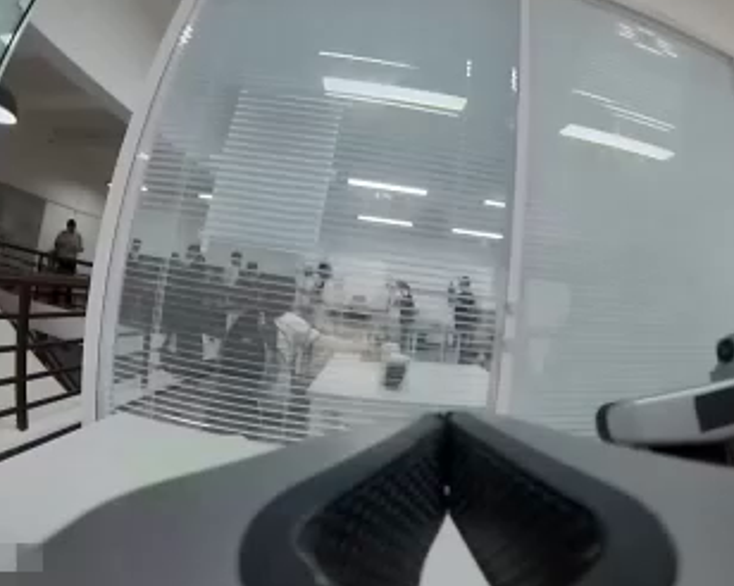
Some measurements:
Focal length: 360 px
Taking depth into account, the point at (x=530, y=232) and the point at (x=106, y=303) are 112.5 centimetres apart.
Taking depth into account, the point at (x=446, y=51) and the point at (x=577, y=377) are 96.8 centimetres apart.
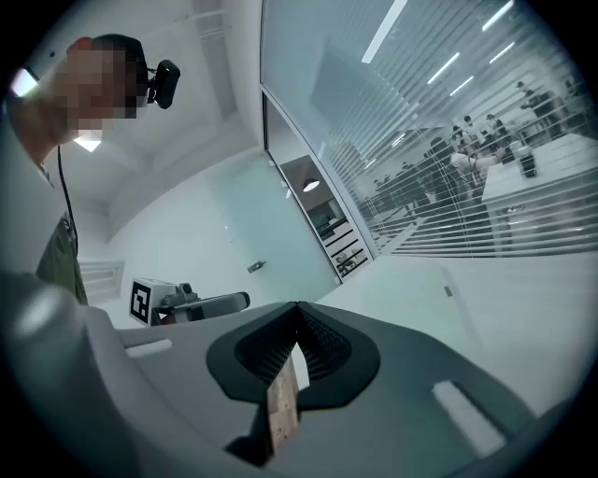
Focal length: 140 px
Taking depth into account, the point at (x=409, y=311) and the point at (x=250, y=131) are 235.0 centimetres apart.
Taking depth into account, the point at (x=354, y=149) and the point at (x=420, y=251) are 50.9 centimetres apart.
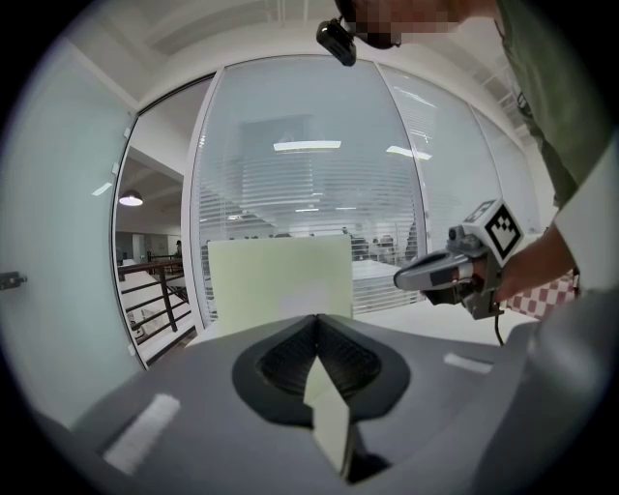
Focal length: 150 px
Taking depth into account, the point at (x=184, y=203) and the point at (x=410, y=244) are 101.3 centimetres apart.
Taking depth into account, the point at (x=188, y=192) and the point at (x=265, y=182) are 36.7 centimetres apart.
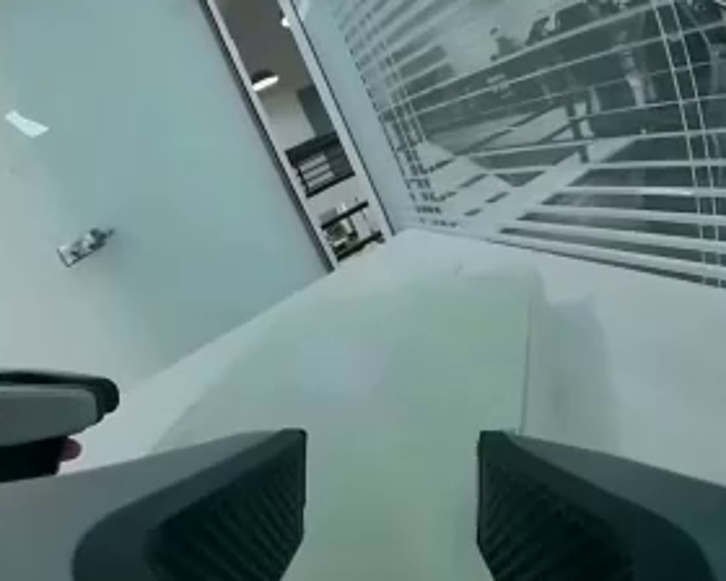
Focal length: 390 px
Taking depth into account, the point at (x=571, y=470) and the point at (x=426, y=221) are 58.2 centimetres apart.
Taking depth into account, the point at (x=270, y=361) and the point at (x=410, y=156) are 35.6 centimetres apart.
